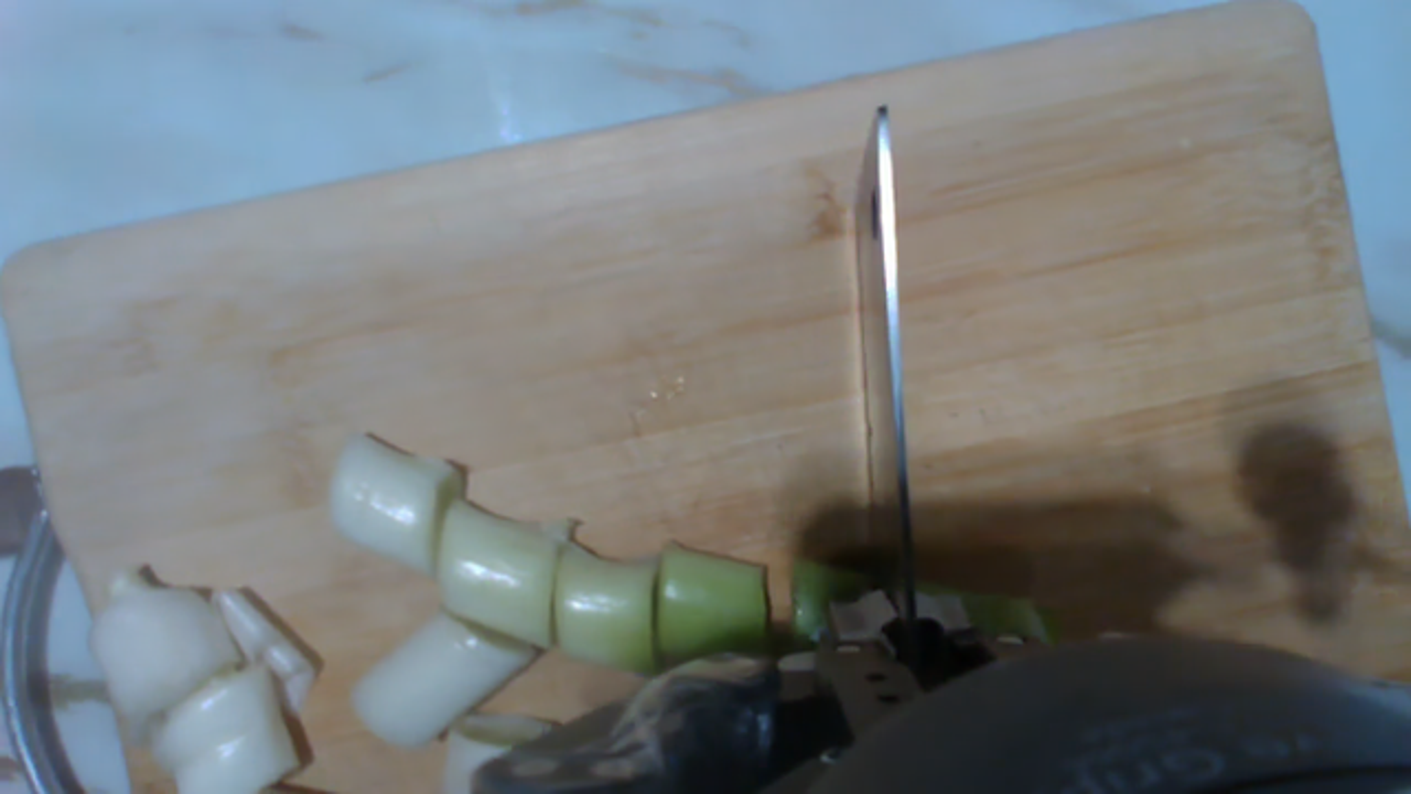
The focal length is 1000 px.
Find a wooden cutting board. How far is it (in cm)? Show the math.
Location: (556, 307)
Opposite edges: (80, 576), (1367, 330)
Size in the image = √((1367 − 80)² + (576 − 330)²) = 1310 px
True size ≈ 32.9 cm
Distance from the camera = focal length × true size / size in the image = 1000 × 32.9 / 1310 = 25.1 cm
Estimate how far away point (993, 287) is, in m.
0.252
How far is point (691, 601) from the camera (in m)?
0.237
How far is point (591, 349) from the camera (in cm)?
25.0
